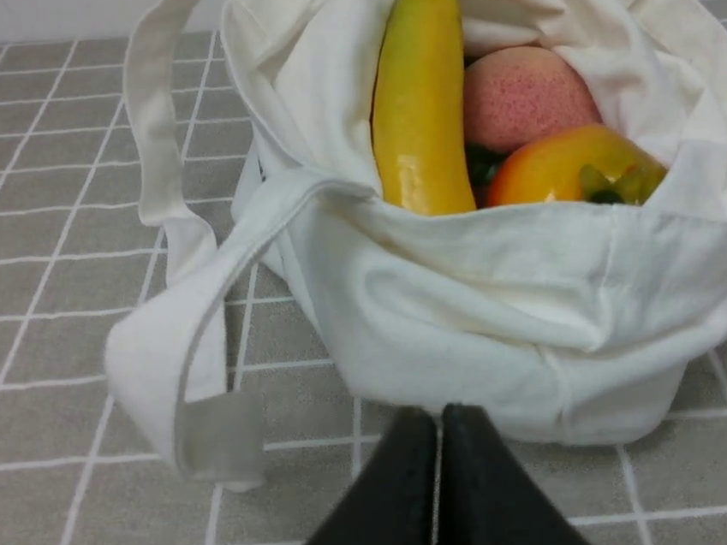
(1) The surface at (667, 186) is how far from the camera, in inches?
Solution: Around 9.9 inches.
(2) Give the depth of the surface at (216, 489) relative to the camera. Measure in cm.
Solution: Around 27.2 centimetres.
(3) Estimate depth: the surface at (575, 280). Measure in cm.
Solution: It's 22.4 centimetres away.
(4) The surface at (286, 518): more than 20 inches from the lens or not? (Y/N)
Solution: N
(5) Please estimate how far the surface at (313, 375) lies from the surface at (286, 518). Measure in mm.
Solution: Estimated: 62 millimetres.
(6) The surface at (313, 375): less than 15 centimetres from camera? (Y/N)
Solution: N
